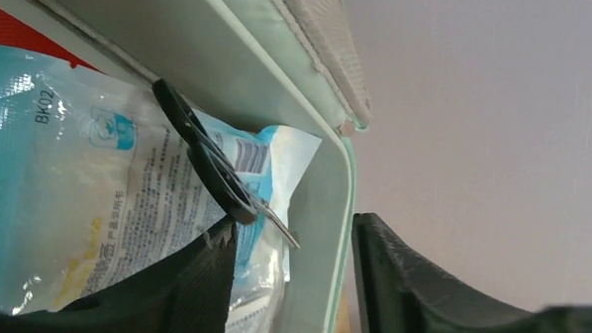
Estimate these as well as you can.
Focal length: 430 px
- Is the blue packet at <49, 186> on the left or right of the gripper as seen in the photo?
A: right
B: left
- B
